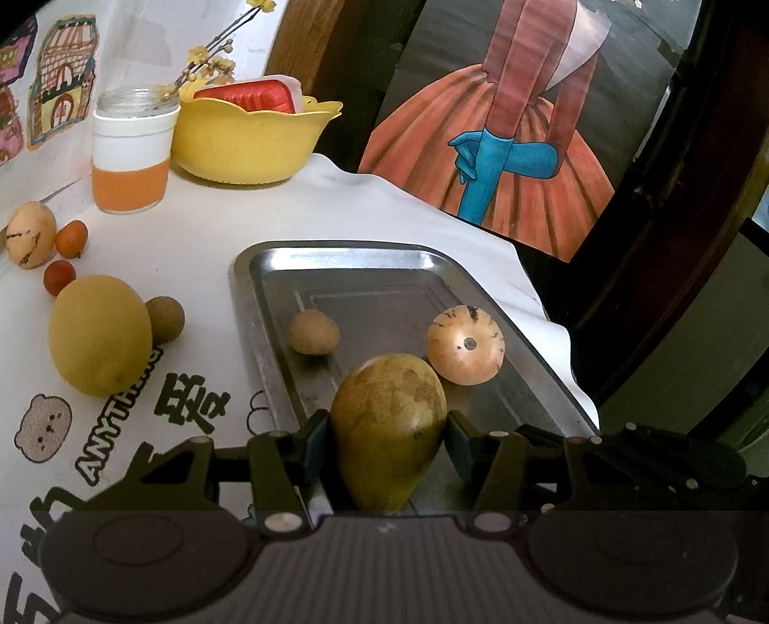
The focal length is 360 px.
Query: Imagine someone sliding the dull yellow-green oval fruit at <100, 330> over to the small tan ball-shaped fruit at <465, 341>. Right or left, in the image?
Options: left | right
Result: right
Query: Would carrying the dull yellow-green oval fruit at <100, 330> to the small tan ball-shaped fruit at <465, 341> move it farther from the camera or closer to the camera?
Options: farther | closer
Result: farther
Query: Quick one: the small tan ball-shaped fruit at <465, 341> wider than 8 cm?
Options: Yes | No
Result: No
